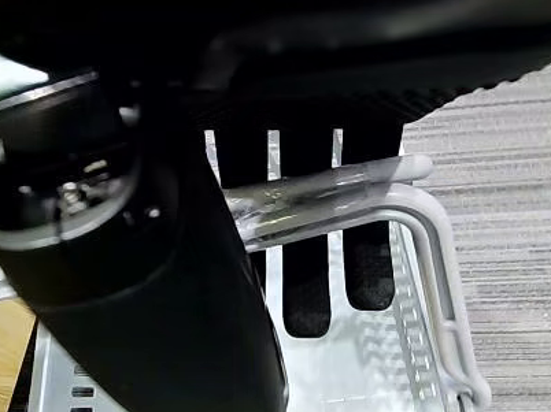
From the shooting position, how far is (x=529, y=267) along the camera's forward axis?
631 mm

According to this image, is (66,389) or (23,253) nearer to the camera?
(23,253)

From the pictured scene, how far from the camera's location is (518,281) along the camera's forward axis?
24.38 inches

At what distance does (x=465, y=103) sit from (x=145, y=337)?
3.046 ft

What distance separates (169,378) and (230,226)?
2.7 cm

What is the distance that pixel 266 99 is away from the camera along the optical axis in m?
0.06

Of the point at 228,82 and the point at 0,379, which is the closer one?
the point at 228,82

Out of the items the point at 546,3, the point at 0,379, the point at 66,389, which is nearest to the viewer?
the point at 546,3

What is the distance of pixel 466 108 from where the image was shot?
854 millimetres

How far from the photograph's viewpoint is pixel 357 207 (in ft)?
0.35

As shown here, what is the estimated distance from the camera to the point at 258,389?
7.6 cm

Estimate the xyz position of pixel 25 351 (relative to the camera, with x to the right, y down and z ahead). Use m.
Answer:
(-0.355, 0.206, 0.568)

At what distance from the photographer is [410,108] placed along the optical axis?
0.263ft

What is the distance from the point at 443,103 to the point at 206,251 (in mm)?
49

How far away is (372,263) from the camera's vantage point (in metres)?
0.12

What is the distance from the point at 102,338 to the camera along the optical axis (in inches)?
2.27

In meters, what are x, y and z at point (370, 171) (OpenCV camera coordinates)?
(0.024, -0.008, 0.105)

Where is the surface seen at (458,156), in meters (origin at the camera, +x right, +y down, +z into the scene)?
(0.339, -0.089, 0.782)

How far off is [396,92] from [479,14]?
1.7cm

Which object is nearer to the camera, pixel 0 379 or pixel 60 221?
pixel 60 221

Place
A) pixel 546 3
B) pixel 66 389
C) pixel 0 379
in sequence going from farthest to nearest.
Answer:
pixel 0 379 → pixel 66 389 → pixel 546 3

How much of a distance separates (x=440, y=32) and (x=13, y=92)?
0.05 m

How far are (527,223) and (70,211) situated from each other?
0.77 meters
